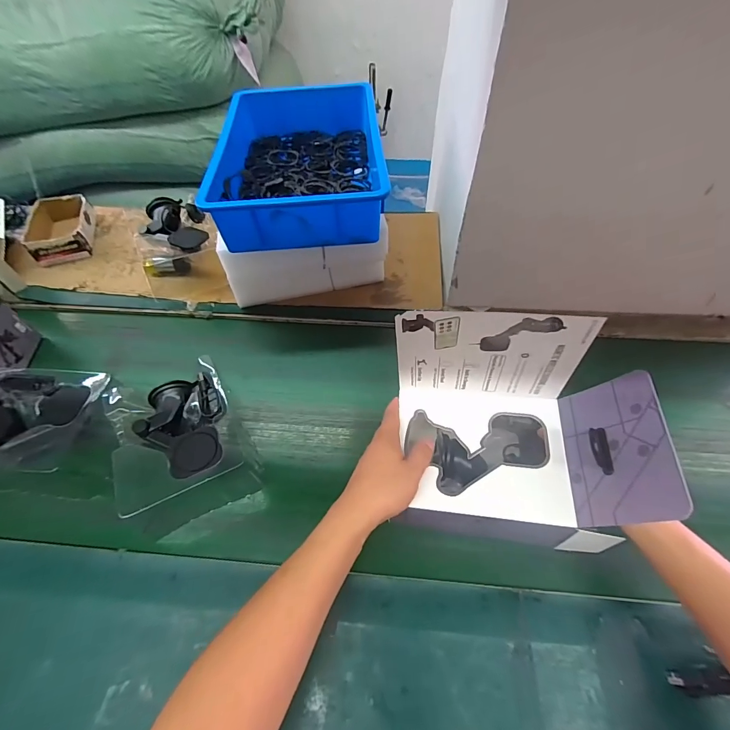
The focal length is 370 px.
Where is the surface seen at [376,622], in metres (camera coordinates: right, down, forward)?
(0.012, 0.281, 0.403)

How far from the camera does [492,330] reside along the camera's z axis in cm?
37.6

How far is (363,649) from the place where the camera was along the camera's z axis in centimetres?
39.3

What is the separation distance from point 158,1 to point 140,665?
158.8cm

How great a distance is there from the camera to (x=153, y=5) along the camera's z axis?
1092 mm

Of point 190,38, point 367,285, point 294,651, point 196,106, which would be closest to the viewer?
point 294,651

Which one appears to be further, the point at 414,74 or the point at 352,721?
the point at 414,74

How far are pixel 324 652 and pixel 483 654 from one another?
16.7 centimetres

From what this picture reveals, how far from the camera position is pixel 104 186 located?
5.329 feet

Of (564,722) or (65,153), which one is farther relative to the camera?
(65,153)

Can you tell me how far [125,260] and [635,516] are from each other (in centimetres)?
97.6

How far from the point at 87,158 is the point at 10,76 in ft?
0.942

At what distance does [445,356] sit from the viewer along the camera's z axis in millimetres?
425

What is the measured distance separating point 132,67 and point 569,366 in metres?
1.600

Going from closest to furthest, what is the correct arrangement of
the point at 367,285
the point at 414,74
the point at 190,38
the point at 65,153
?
the point at 367,285
the point at 190,38
the point at 65,153
the point at 414,74

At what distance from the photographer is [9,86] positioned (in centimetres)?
128.8

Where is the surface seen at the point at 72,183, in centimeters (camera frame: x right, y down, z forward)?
(-122.7, -76.0, 154.9)

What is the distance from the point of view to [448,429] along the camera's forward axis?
0.457 m

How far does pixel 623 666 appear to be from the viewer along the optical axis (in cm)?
38.1

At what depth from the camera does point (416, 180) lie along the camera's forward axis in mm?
2381

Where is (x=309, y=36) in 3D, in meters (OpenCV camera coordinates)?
(-0.313, -1.845, 2.075)

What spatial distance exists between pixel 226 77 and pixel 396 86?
1.203m
